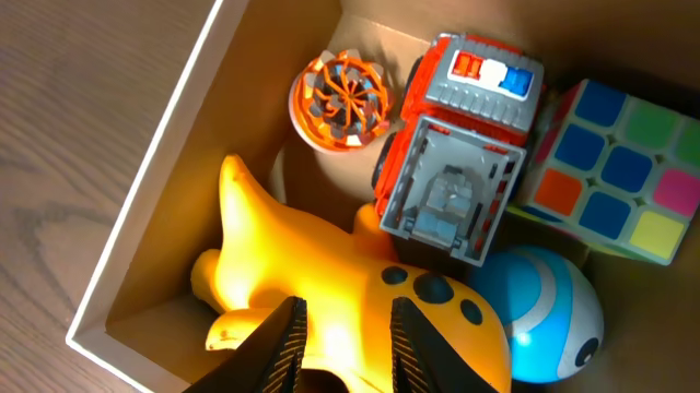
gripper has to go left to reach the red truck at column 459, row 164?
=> no
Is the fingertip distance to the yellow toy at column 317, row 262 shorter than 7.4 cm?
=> yes
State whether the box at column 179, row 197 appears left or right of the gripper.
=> I'm going with left.
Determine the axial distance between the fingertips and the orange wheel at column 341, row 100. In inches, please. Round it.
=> 4 in ahead.
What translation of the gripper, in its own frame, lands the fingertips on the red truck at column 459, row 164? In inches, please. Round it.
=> It's 2 in to the right, 1 in up and 2 in forward in the gripper's frame.
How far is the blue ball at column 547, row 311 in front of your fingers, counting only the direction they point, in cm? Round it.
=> 4 cm or so.
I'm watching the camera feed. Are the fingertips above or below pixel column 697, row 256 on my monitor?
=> In the shot, the fingertips are below pixel column 697, row 256.
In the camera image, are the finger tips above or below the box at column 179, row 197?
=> In the camera image, the finger tips are below the box at column 179, row 197.
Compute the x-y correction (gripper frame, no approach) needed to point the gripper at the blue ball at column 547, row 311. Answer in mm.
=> The alignment correction needed for the blue ball at column 547, row 311 in the end effector's frame is 79 mm to the right and 29 mm down.
